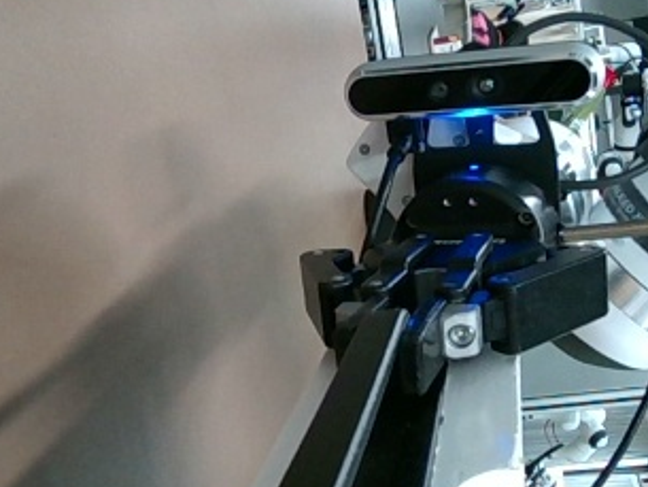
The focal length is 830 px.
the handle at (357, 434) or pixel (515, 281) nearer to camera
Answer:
the handle at (357, 434)
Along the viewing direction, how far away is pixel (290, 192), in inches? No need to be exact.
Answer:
32 in
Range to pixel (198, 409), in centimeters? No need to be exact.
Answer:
52 cm
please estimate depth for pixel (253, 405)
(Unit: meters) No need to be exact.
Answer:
0.62 m
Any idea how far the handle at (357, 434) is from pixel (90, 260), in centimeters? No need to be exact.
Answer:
26 cm
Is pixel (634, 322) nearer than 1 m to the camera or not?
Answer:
yep
